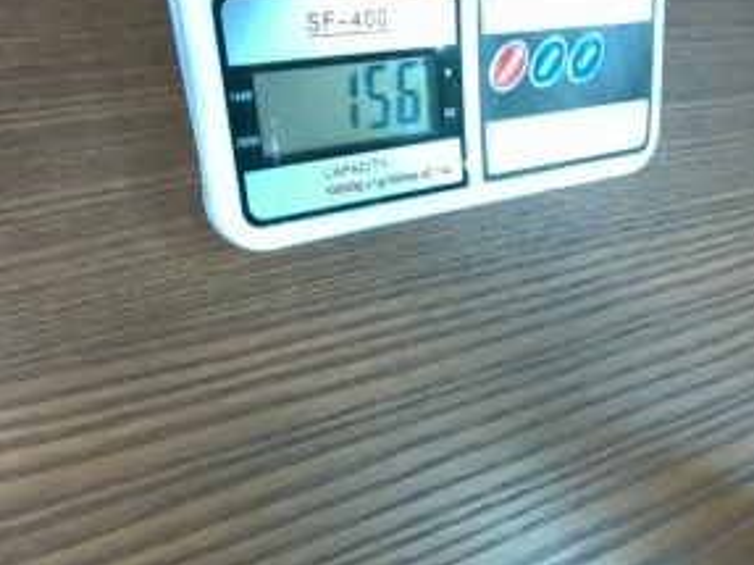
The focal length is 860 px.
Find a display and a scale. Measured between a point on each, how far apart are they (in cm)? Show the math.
Display: at (334, 106), depth ≈ 21.2 cm
Scale: at (421, 38), depth ≈ 21.9 cm
Offset across the image ≈ 2.9 cm
Depth offset = 21.9 − 21.2 = 0.7 cm
Total distance = √(offset across the image² + depth offset²) = √(2.9² + 0.7²) = 3.0 cm
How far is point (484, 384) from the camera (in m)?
0.279
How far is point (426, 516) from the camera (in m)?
0.277
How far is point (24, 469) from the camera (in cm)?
20.6
